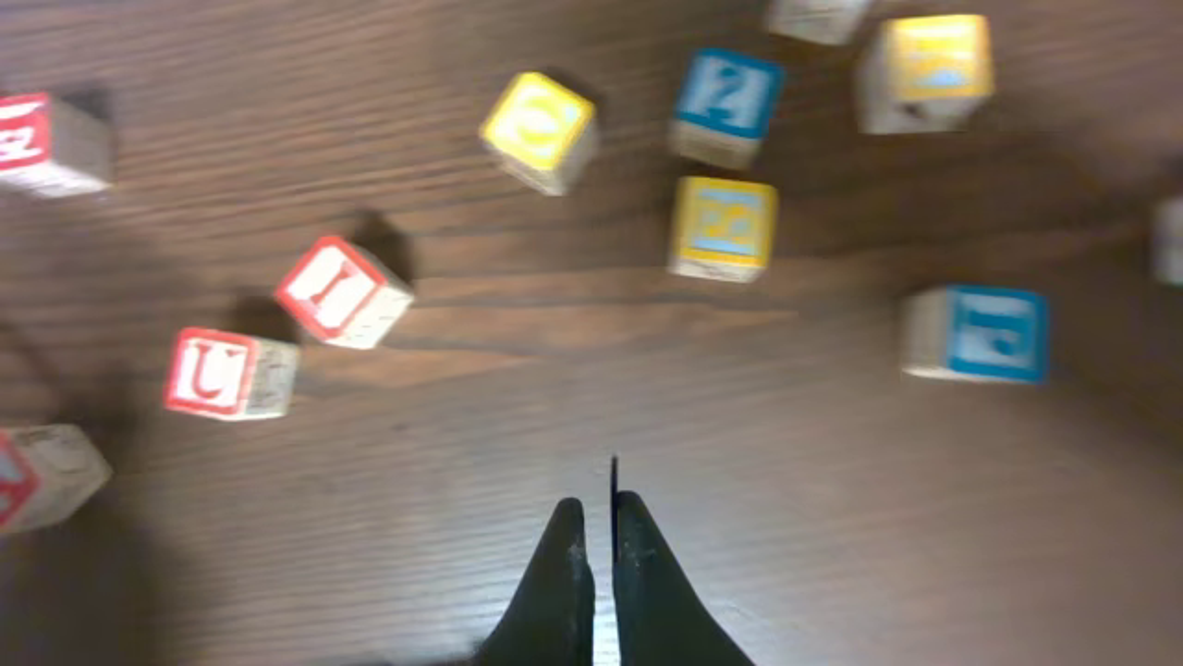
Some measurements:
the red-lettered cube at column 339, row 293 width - 4.2 centimeters
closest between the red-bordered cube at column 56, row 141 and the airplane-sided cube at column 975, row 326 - The airplane-sided cube
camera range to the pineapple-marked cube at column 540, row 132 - 21.7 centimeters
